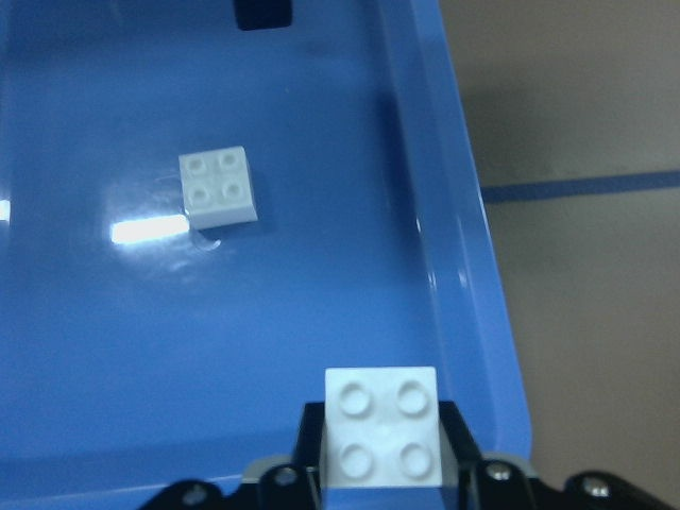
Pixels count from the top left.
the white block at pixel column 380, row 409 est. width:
3.1 cm
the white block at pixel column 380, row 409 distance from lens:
13.9 cm
